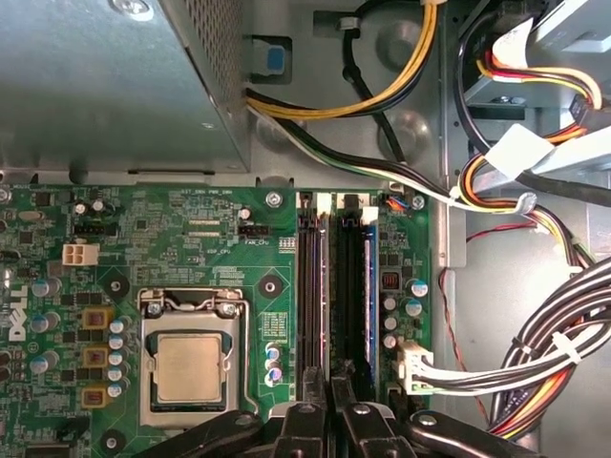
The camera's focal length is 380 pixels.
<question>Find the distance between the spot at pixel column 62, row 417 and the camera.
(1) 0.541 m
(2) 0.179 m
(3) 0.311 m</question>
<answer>(2)</answer>
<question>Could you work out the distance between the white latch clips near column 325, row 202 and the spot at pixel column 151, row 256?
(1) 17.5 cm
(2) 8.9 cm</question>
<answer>(2)</answer>
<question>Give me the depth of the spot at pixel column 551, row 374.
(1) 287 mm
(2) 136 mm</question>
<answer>(2)</answer>
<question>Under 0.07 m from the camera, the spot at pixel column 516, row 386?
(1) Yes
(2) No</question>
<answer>(2)</answer>
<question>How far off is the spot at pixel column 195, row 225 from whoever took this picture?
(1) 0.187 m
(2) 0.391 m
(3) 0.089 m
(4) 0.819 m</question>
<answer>(1)</answer>
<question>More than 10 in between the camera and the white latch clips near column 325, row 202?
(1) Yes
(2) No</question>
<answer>(2)</answer>
